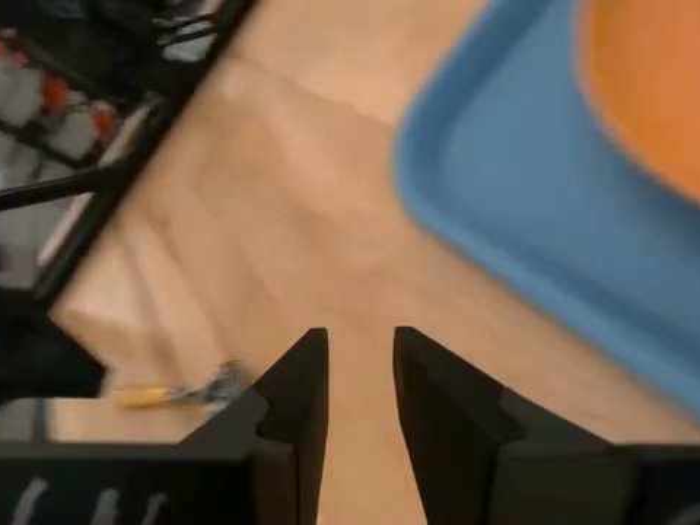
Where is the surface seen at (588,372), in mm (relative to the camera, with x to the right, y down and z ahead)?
(87, 40, 179)

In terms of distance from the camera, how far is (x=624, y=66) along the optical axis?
0.623 ft

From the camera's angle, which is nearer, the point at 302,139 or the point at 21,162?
the point at 302,139

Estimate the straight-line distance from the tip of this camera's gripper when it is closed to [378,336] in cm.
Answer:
13.6

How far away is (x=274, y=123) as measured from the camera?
0.40m

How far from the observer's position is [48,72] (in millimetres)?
2584

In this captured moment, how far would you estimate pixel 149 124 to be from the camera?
54.9 centimetres

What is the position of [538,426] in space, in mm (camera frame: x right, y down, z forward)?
(25, 21, 64)

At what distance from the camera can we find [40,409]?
0.48m

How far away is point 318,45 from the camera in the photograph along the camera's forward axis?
39.6cm

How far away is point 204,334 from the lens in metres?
0.34

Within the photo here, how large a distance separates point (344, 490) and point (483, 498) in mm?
176

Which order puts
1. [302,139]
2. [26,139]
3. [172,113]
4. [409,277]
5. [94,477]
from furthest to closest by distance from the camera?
[26,139] → [172,113] → [302,139] → [409,277] → [94,477]

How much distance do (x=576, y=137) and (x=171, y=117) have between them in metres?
0.48

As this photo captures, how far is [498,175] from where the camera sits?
0.23m

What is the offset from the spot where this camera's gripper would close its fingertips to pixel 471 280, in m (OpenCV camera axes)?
(0.054, -0.010, 0.113)

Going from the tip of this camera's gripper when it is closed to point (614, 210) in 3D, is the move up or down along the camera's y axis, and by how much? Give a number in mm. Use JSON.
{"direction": "up", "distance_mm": 39}

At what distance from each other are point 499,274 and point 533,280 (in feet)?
0.05

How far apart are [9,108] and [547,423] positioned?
8.781 ft

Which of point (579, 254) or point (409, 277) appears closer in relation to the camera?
point (579, 254)

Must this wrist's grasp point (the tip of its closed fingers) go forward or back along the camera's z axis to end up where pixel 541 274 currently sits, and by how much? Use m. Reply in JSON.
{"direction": "forward", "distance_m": 0.070}

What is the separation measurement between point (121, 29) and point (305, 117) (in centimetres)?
29.1

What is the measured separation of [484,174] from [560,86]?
5.2 cm

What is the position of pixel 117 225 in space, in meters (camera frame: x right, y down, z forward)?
(-0.279, -0.045, 0.542)

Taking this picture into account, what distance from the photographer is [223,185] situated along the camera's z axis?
1.342 feet

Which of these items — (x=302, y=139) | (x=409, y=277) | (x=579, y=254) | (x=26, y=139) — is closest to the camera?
(x=579, y=254)

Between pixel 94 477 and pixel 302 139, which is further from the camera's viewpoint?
pixel 302 139
